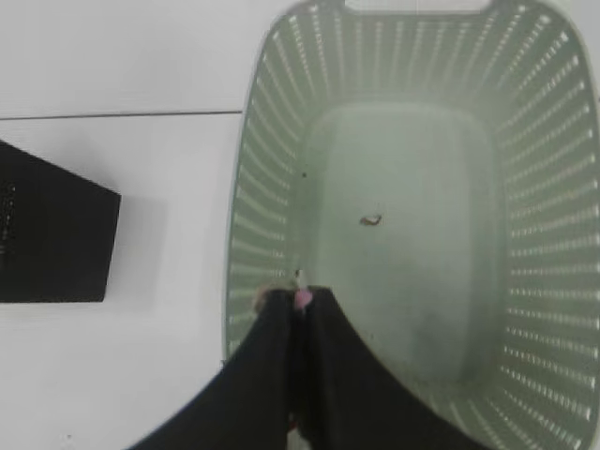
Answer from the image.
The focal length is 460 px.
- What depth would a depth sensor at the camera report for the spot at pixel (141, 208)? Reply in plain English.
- Estimated at 0.312 meters.
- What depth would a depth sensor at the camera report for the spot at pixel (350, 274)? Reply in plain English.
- Estimated at 0.285 meters.
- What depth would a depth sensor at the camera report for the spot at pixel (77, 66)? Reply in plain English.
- Estimated at 0.341 meters.
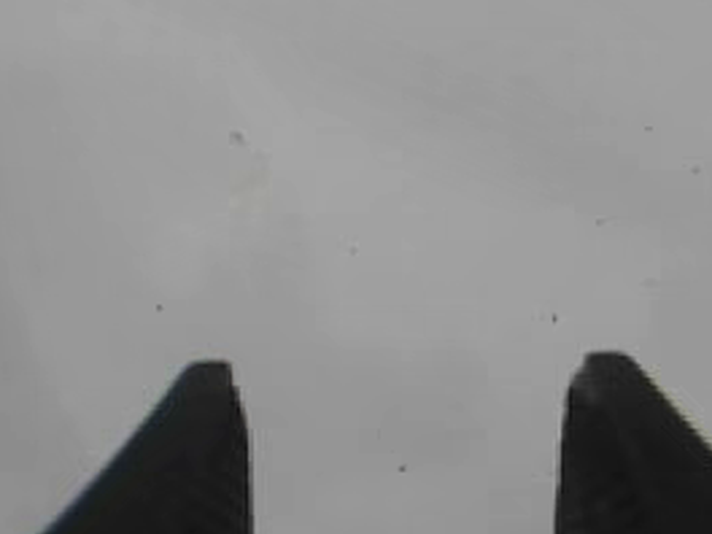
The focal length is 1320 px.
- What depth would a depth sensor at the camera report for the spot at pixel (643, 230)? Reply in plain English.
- Estimated at 0.285 meters.
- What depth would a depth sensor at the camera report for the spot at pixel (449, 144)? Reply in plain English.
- Estimated at 0.283 meters.
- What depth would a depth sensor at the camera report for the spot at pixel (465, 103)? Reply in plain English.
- Estimated at 0.280 meters.
